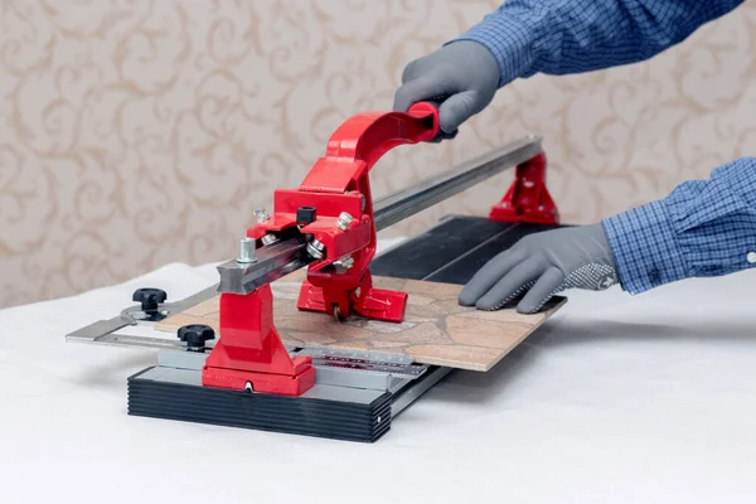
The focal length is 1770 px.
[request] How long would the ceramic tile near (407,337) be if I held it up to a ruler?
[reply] approximately 39 centimetres
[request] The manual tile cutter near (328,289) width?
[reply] approximately 24 centimetres
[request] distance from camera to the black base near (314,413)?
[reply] approximately 164 centimetres
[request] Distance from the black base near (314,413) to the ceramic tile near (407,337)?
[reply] approximately 19 centimetres
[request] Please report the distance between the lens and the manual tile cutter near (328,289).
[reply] approximately 184 centimetres
